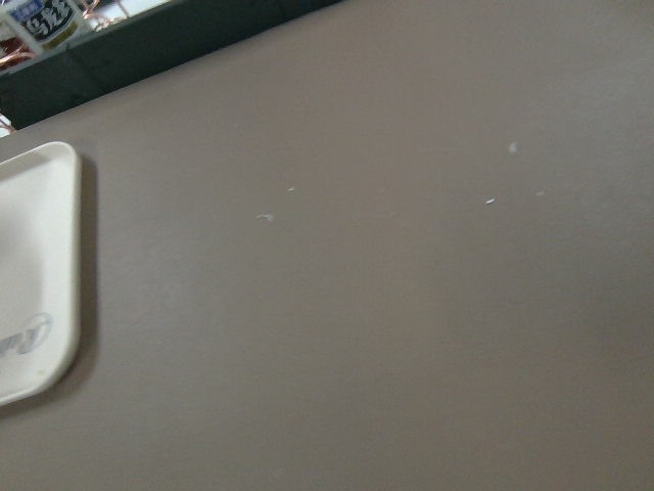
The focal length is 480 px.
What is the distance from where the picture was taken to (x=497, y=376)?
24.0 cm

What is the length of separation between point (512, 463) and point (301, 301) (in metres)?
0.141

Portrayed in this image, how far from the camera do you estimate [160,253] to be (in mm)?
339

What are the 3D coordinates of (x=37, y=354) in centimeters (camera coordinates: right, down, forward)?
(-19.6, 7.1, 31.9)

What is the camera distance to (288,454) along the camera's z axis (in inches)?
9.82

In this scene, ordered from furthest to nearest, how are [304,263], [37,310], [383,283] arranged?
[37,310]
[304,263]
[383,283]

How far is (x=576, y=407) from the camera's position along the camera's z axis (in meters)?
0.224

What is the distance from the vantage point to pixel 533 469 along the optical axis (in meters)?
0.217

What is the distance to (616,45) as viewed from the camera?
32.2cm

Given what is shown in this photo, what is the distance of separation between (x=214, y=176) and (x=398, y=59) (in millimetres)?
169

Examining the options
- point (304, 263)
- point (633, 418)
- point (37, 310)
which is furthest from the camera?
point (37, 310)

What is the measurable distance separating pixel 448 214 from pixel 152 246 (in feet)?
0.683

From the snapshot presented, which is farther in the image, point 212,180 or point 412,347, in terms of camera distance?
point 212,180

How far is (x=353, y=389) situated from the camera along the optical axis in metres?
0.257

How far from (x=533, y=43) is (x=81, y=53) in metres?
0.377

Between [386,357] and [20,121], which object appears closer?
[386,357]

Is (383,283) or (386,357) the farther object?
(383,283)

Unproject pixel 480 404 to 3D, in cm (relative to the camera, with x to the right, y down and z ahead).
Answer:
(7.6, 7.8, 23.6)

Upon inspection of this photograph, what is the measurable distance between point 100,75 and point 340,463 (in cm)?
39.8

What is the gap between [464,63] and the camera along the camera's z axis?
350mm

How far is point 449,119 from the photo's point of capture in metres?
0.329

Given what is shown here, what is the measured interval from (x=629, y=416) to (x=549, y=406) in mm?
34

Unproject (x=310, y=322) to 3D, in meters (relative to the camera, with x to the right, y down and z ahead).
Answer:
(-0.010, 0.044, 0.282)
